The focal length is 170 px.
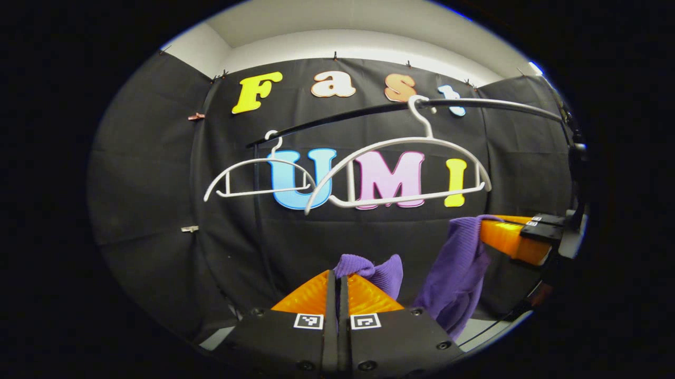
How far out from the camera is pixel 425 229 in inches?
30.24

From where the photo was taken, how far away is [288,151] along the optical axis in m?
0.72

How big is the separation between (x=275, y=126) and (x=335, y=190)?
1.483 ft

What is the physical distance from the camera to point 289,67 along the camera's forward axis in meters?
0.67

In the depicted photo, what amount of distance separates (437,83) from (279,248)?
1456mm

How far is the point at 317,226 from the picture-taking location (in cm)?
74.8

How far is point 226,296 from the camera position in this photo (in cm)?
72.5

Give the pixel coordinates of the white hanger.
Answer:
(401, 168)

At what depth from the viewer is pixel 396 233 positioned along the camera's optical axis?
75.9cm

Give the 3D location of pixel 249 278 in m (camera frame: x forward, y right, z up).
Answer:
(0.782, -0.527, -0.593)

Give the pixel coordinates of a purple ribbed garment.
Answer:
[457, 263]

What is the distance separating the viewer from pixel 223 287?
0.73 meters

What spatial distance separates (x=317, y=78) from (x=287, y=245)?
3.189ft

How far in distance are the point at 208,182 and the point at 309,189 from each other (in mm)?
565

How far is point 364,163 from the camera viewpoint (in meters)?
0.75

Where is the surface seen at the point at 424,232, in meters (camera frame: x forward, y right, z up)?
(0.769, 0.449, -0.244)
